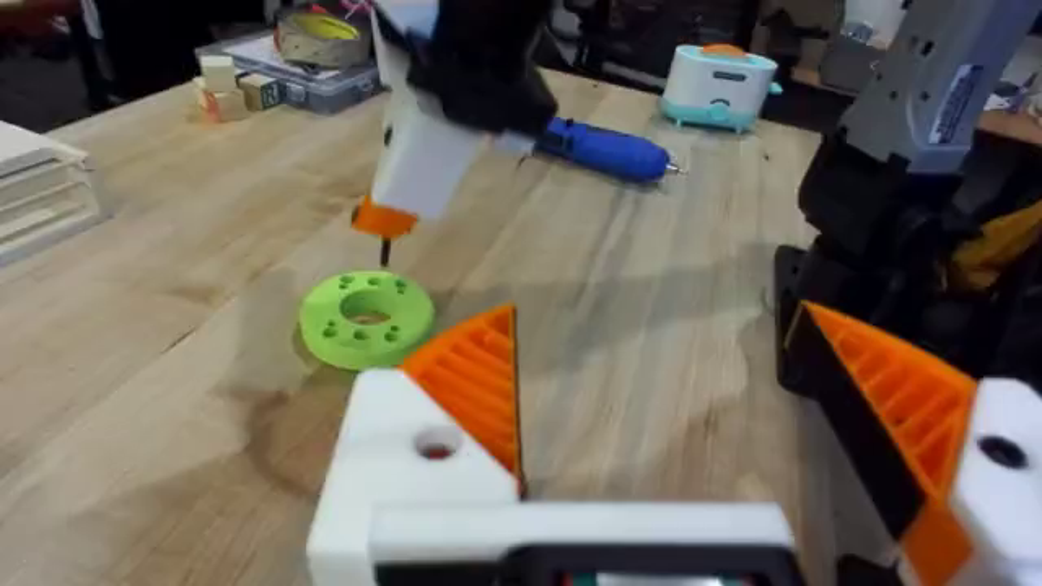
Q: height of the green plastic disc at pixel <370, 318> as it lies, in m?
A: 0.021
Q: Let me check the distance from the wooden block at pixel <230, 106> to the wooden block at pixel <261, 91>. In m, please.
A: 0.042
